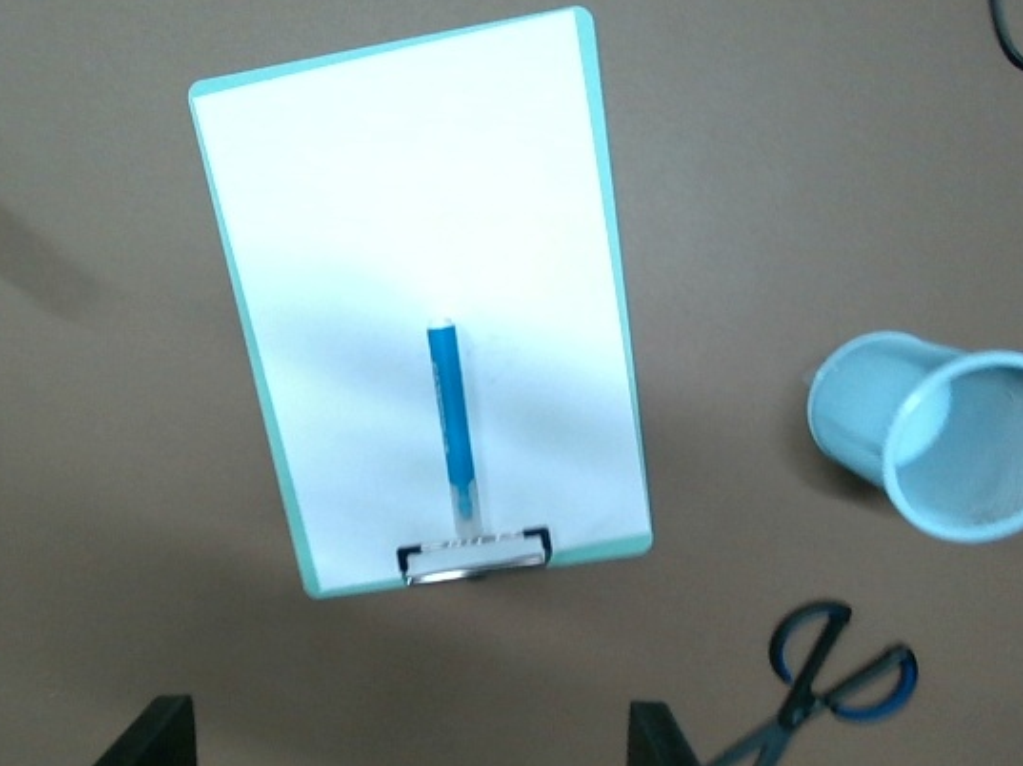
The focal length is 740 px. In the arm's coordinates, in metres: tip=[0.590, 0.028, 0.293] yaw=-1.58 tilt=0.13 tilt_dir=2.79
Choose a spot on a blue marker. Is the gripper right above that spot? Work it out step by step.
Blue marker: at (454, 406)
Going straight down, the gripper lands at: (463, 442)
Error right in the image ≈ -0.005 m
Error up in the image ≈ 0.021 m
Image right, in the arm's axes = (cos(yaw), sin(yaw)) = (cos(-1.58), sin(-1.58)) = (-0.009, -1.000)
Image up, in the arm's axes = (-sin(yaw), cos(yaw)) = (1.000, -0.009)
Move = error right · image right + error up · image up = -0.005 · (-0.009, -1.000) + 0.021 · (1.000, -0.009) = (0.021, 0.005) m
Target = tip + move = (0.590, 0.028) + (0.021, 0.005) = (0.611, 0.033) m
Length of the move = √(0.021² + 0.005²) = 0.022 m
Lined up (within 0.02 m)? 0.022 ≥ 0.02, so no
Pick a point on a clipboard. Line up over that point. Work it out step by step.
Clipboard: at (425, 298)
Going straight down, the gripper lands at: (463, 442)
Error right in the image ≈ -0.022 m
Error up in the image ≈ 0.083 m
Image right, in the arm's axes = (cos(yaw), sin(yaw)) = (cos(-1.58), sin(-1.58)) = (-0.009, -1.000)
Image up, in the arm's axes = (-sin(yaw), cos(yaw)) = (1.000, -0.009)
Move = error right · image right + error up · image up = -0.022 · (-0.009, -1.000) + 0.083 · (1.000, -0.009) = (0.083, 0.021) m
Target = tip + move = (0.590, 0.028) + (0.083, 0.021) = (0.673, 0.049) m
Length of the move = √(0.083² + 0.021²) = 0.086 m
Lined up before moving (within 0.02 m)? 0.086 ≥ 0.02, so no
